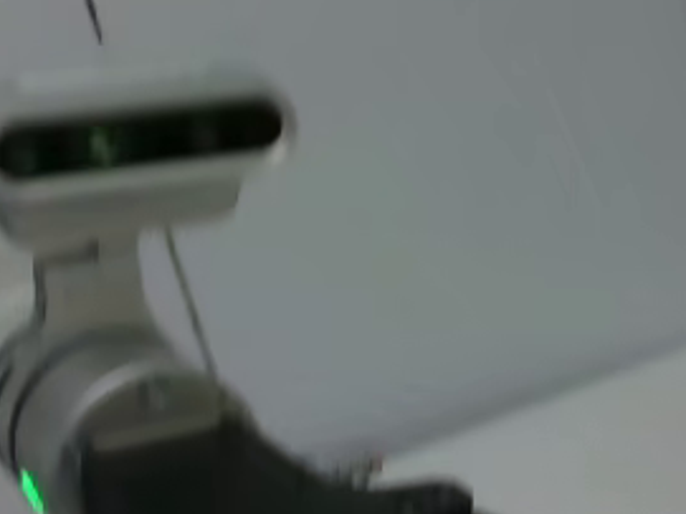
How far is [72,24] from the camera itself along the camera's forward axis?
83.9 cm

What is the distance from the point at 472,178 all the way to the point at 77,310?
48.4 cm

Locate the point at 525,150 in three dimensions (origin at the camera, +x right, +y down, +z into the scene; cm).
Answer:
(10.9, -6.3, 91.0)

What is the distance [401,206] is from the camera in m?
0.896

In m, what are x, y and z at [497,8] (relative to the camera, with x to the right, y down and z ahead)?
(0.091, -0.147, 0.897)

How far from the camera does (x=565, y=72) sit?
0.910m

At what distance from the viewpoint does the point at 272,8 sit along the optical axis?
2.841 feet

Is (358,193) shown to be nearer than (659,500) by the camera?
No

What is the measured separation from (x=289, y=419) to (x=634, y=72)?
0.293 m

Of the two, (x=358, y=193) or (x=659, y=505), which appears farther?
(x=358, y=193)

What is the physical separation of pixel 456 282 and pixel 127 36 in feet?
0.788

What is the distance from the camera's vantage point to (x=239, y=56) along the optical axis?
0.864 m

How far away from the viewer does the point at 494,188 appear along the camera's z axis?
2.980ft

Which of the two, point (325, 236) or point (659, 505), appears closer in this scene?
point (659, 505)

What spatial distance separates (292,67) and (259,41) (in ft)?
0.078

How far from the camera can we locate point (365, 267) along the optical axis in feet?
2.938

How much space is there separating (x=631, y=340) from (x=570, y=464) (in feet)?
0.546

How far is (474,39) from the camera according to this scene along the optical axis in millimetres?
896

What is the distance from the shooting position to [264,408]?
2.918ft

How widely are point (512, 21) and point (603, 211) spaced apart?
0.422 ft

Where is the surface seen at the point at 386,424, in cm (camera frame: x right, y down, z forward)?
(2.6, 9.8, 91.0)
